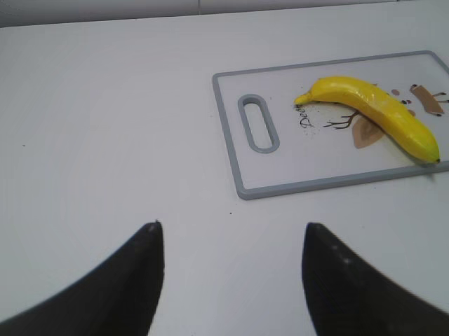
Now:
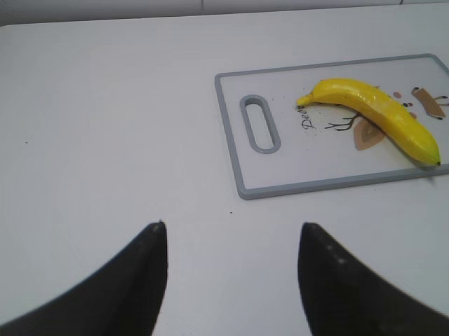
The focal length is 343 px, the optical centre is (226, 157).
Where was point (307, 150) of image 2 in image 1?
[306, 149]
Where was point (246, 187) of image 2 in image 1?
[246, 187]
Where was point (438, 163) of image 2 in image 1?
[437, 160]
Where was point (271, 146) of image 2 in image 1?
[270, 146]
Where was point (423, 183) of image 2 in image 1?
[423, 181]
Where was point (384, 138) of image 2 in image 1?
[383, 136]
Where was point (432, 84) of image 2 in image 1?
[430, 81]
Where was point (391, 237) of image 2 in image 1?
[391, 235]
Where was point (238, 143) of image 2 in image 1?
[237, 143]
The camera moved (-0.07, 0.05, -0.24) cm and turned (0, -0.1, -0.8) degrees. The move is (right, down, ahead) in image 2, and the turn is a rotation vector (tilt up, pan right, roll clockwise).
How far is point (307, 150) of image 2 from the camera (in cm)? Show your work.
Same point in image 1: (306, 149)
Lens distortion: small
Without the rotation = (306, 149) rotated by (0, 0.1, 0.8) degrees = (307, 150)
Parallax in x = 307 - 307 = 0 px, too small to triangulate
Depth by eye ≈ 43.5 cm
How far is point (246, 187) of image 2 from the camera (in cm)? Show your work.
Same point in image 1: (246, 187)
Lens distortion: small
Without the rotation = (246, 187) rotated by (0, 0.1, 0.8) degrees = (246, 187)
Parallax in x = 246 - 246 = 0 px, too small to triangulate
Depth by eye ≈ 40.1 cm
